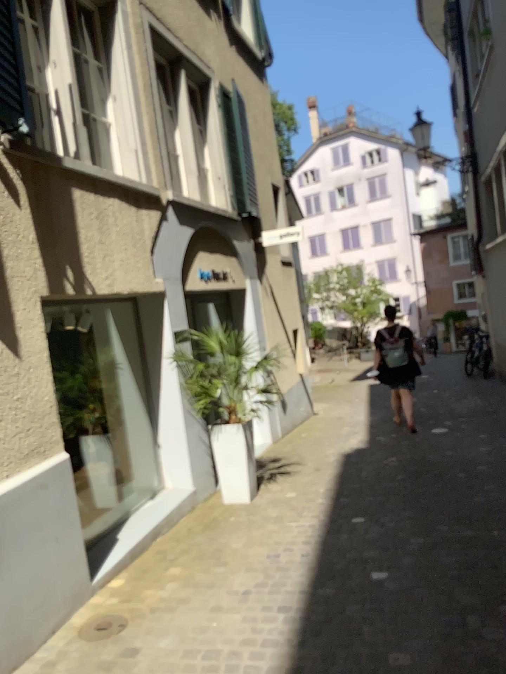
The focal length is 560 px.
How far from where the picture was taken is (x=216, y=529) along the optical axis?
419 cm

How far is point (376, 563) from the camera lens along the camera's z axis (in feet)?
11.0

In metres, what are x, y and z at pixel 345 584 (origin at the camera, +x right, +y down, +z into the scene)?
(0.51, 1.39, 3.11)

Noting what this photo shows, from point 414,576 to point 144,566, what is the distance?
67.4 inches

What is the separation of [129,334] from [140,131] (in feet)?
5.77

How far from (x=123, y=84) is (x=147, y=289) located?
1764mm

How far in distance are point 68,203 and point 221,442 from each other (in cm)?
234

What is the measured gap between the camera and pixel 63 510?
321cm

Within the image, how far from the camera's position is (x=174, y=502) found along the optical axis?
4.68 metres

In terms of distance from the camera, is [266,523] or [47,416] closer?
[47,416]

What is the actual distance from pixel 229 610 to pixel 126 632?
0.53 m

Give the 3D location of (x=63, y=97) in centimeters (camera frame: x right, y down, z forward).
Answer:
(-138, -173, 405)

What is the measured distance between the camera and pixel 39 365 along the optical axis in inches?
123

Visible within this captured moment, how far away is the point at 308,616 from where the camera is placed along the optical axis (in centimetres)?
281

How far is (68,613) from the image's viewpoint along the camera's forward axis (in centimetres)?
310

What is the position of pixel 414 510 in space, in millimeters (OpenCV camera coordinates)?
(1187, 1307, 4141)

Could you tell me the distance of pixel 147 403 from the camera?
494cm

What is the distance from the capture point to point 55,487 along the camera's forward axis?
3146 mm

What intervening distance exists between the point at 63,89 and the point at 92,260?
4.35 feet
